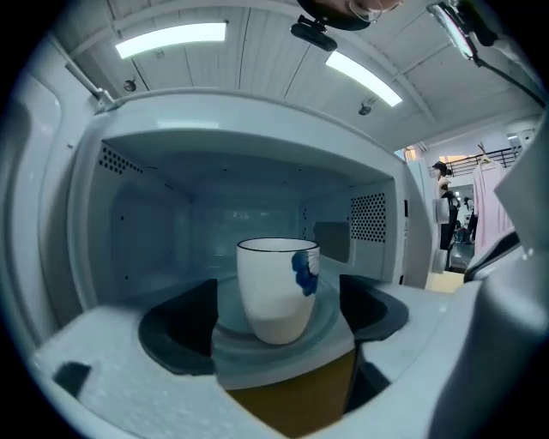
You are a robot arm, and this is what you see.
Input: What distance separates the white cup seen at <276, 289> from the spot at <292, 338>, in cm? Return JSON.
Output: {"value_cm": 8.5}
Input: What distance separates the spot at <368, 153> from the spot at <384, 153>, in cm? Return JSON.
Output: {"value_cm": 3.7}
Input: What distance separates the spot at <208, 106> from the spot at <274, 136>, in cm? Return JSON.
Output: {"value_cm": 5.0}
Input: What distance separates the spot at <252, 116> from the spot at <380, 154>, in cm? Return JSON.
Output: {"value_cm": 13.4}
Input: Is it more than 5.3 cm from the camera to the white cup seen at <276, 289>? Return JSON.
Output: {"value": true}
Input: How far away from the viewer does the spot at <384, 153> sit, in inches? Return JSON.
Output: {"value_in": 4.4}
